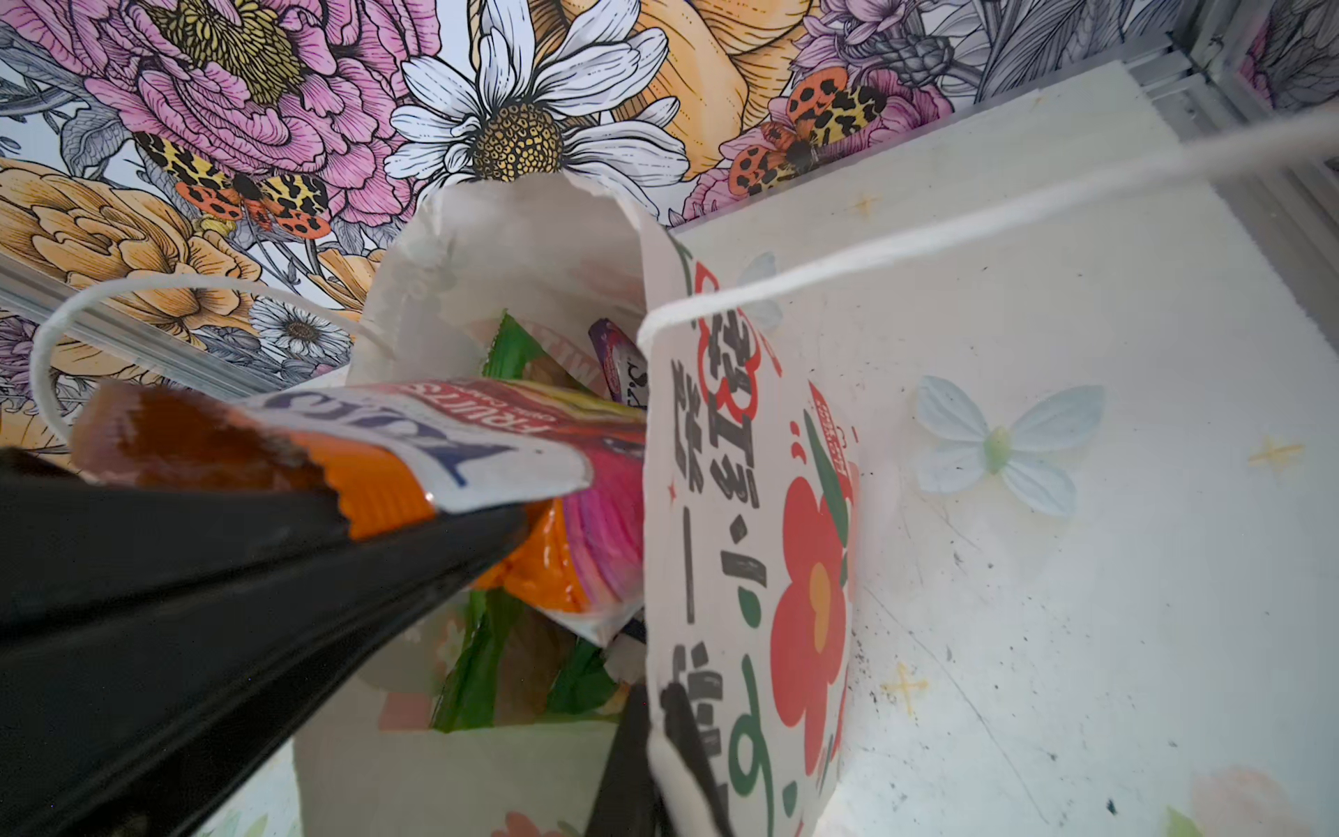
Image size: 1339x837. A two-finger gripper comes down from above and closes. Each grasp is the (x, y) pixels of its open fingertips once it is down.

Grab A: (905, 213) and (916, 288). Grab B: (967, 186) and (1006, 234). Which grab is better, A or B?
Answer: A

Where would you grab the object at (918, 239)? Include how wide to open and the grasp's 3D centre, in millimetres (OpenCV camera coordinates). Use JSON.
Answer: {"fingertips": [[861, 237], [870, 288]], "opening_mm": 53, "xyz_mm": [178, -144, 398]}

